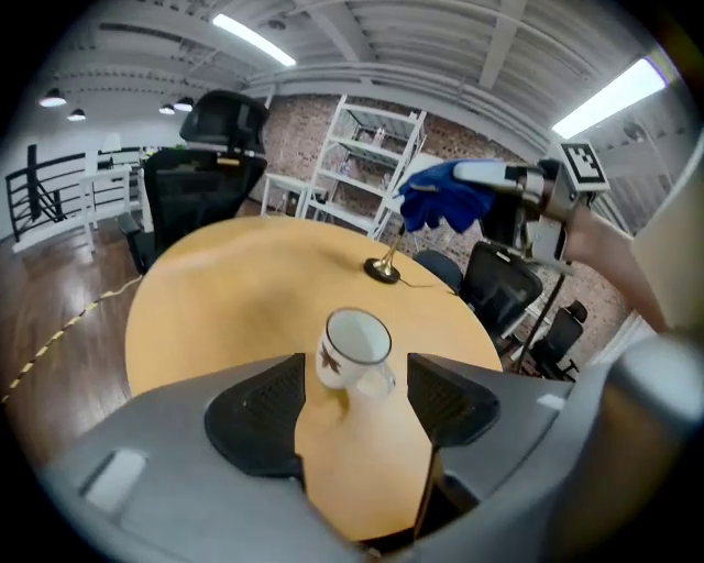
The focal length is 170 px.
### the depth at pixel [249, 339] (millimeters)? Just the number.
206

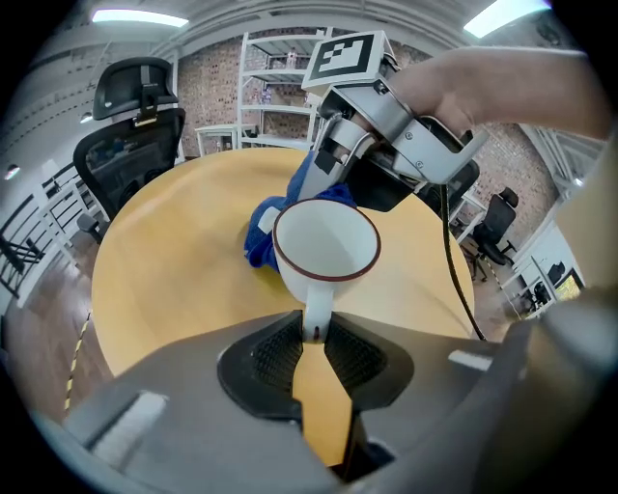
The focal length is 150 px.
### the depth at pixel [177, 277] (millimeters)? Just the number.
142

